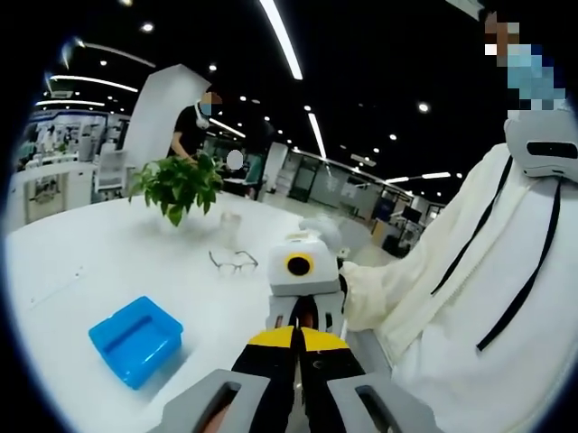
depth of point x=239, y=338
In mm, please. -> 347 mm
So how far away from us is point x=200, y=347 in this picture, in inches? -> 11.2 in
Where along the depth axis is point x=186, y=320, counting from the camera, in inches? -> 13.0 in
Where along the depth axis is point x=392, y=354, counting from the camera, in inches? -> 8.8 in
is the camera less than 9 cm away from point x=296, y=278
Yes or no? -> no
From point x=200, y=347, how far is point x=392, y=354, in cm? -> 33.9 cm
